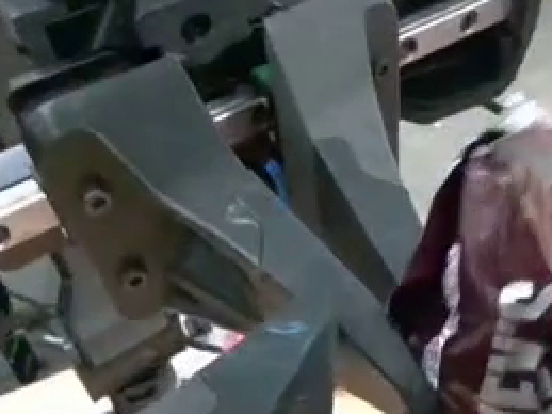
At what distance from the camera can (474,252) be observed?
0.095 meters

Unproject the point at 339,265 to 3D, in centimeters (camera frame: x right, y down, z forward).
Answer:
(1.1, 1.0, 11.7)

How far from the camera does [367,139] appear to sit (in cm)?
13.2

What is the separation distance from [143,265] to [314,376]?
68mm

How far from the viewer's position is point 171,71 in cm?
13.1

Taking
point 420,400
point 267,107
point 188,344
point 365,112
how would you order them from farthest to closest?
point 188,344
point 267,107
point 365,112
point 420,400

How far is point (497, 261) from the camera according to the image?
93 mm

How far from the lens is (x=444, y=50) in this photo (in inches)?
7.55

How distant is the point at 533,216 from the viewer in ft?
0.301

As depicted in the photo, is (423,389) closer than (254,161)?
Yes

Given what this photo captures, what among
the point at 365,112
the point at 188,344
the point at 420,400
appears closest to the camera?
the point at 420,400

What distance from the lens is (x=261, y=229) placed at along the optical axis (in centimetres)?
12.2

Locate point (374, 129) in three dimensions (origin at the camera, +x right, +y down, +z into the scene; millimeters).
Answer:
(19, -15, 133)

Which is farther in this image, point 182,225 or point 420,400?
point 182,225

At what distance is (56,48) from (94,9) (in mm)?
11

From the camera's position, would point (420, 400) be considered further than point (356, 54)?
No

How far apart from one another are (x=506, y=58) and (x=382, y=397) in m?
0.116

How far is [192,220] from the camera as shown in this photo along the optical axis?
0.124 m

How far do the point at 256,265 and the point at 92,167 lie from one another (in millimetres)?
35

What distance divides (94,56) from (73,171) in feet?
0.102

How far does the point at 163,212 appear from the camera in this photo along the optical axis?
13.0 cm

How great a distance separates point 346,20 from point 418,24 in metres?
0.038

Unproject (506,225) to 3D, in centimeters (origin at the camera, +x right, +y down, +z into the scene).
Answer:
(3.2, 0.2, 9.3)
